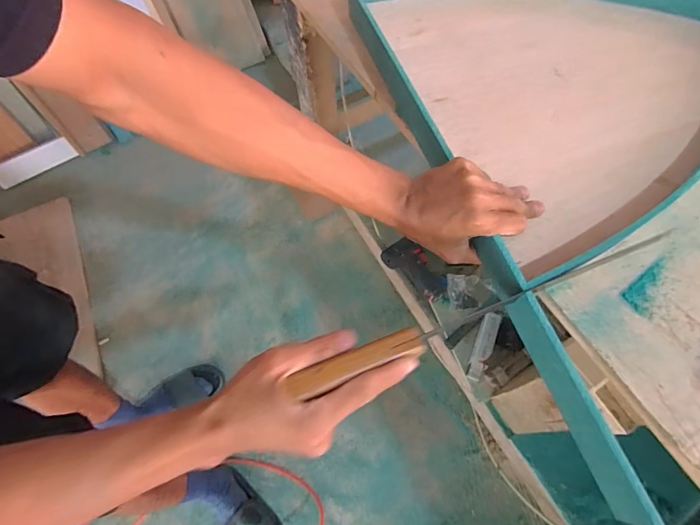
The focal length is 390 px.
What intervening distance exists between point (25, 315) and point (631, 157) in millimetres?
884

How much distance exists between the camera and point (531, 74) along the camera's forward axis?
0.485 m

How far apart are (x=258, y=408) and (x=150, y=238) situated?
3.944 feet

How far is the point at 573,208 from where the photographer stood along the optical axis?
406 millimetres

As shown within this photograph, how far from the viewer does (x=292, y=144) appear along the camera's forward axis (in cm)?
31.0

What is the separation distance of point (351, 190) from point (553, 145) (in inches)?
10.29

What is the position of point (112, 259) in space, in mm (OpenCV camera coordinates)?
(-768, -14, 1313)

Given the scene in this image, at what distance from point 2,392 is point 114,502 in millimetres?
455

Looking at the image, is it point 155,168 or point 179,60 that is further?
point 155,168

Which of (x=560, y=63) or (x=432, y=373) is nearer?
(x=560, y=63)

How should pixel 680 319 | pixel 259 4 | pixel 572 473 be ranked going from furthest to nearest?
pixel 259 4 → pixel 572 473 → pixel 680 319

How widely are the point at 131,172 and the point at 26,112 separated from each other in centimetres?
39.4

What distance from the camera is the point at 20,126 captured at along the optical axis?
1.401 metres

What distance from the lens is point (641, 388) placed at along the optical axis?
1.160 ft

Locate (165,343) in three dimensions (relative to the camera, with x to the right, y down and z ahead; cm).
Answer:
(-54.3, 23.4, 120.9)

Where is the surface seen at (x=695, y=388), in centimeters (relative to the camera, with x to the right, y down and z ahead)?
(30.4, 10.9, 34.7)

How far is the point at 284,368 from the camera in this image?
307 mm

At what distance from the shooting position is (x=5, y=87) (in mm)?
1315

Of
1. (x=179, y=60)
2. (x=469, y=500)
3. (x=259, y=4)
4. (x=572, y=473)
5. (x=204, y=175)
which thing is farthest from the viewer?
(x=259, y=4)

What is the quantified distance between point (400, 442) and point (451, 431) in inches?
5.49

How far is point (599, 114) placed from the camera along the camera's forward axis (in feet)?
1.494

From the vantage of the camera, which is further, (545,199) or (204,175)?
(204,175)

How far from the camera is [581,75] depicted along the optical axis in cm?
48.4
